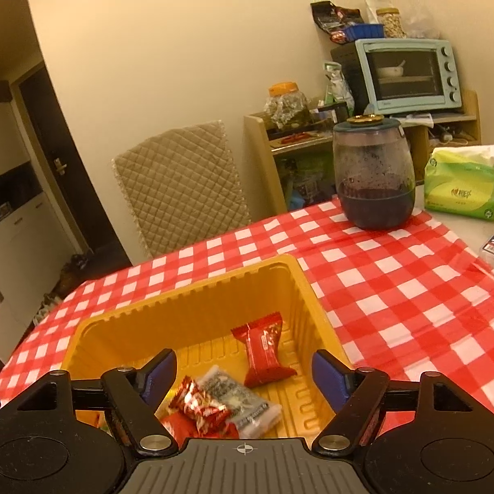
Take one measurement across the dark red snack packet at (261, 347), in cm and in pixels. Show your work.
Actual size: about 6.2 cm
Endpoints: (254, 320), (271, 382)
Size in the image = sqrt((271 - 254)^2 + (382 - 320)^2) = 64 px
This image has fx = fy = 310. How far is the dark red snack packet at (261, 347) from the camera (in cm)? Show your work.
Distance from the camera = focal length * actual size / size in the image = 310 * 6.2 / 64 = 30.0 cm
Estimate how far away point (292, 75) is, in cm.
104.9
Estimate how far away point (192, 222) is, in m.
1.115
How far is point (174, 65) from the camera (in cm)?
99.3
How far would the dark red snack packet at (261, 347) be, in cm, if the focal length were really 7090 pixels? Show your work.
Distance from the camera = focal length * actual size / size in the image = 7090 * 6.2 / 64 = 686.8 cm
